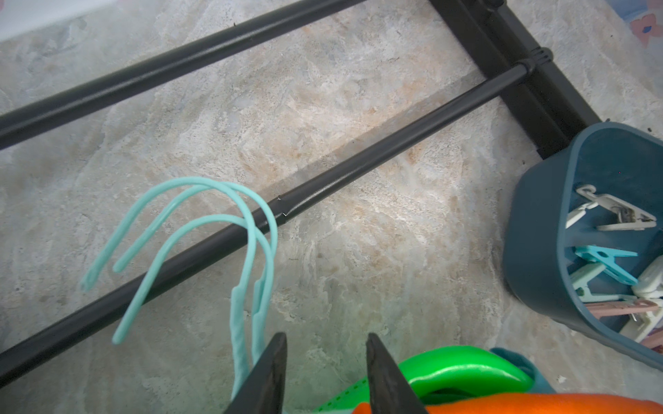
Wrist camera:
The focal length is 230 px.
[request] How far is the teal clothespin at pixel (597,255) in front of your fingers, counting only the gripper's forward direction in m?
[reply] 0.119 m or so.
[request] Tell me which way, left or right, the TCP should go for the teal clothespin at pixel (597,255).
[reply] Confirmed: right.
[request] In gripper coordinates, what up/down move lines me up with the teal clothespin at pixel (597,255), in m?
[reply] The gripper should go 0.048 m down.
